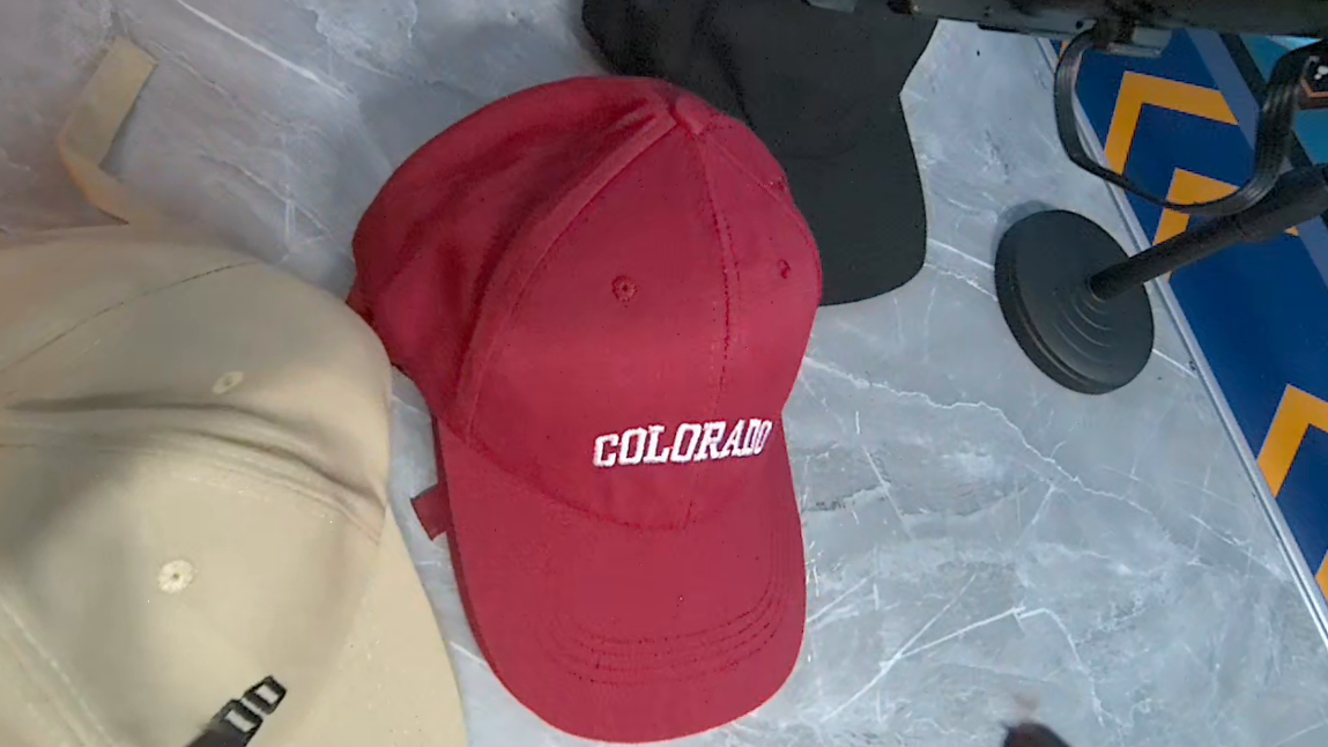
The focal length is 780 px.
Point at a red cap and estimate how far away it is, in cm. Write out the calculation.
Pixel: (587, 293)
Edges: (521, 92), (730, 720)
Size in pixels = √((730 − 521)² + (720 − 92)²) = 662 px
True size ≈ 25.2 cm
Depth = focal length × true size / size in pixels = 780 × 25.2 / 662 = 29.7 cm
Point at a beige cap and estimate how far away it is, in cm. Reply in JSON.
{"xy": [9, 529], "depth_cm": 17.1}
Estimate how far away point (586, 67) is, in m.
0.438
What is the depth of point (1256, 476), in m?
0.534
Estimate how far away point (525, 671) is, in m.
0.303
